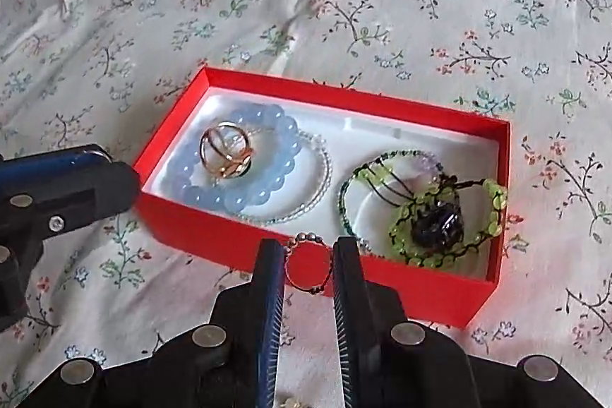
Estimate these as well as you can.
Operator: vertically in the picture, does the red box at (438, 297) go down or up to reach the dark pendant at (438, 226)?
a. up
b. down
Robot: a.
Operator: width of the dark pendant at (438, 226) more than 10mm?
a. No
b. Yes
Robot: b.
Operator: right or left: to end up in the horizontal centre of the frame, which way does the dark pendant at (438, 226) move?
a. right
b. left
Robot: b.
